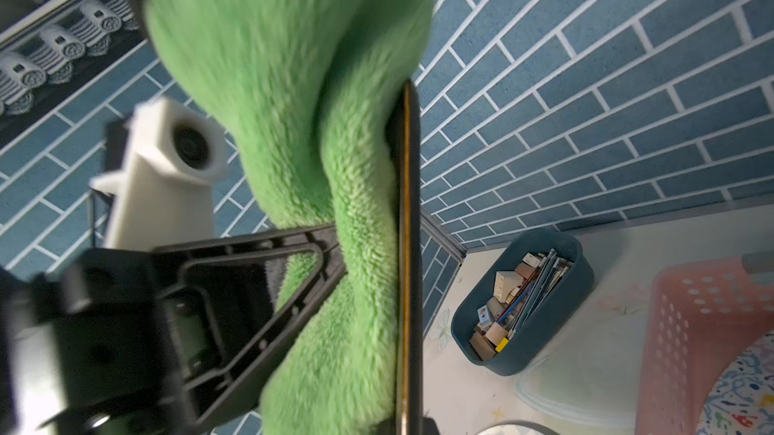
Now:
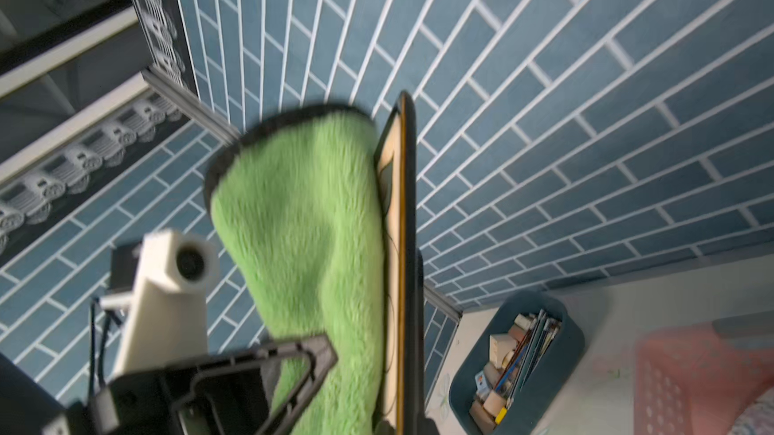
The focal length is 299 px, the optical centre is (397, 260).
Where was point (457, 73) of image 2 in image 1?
out of view
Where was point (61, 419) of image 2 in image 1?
moved
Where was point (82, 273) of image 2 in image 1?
[75, 174]
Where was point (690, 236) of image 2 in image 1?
[724, 177]
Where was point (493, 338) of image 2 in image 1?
[499, 274]
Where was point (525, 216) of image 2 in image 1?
[551, 148]
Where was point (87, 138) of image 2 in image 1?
[64, 19]
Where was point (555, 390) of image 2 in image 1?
[558, 323]
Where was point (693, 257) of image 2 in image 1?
[720, 201]
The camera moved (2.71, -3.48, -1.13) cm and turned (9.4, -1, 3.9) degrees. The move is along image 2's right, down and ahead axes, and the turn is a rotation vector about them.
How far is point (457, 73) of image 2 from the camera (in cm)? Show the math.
In image 1: out of view, so can't triangulate
Depth ≈ 38.8 cm
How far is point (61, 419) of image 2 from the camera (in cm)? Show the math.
In image 1: it moved, so can't triangulate
Depth ≈ 13.2 cm
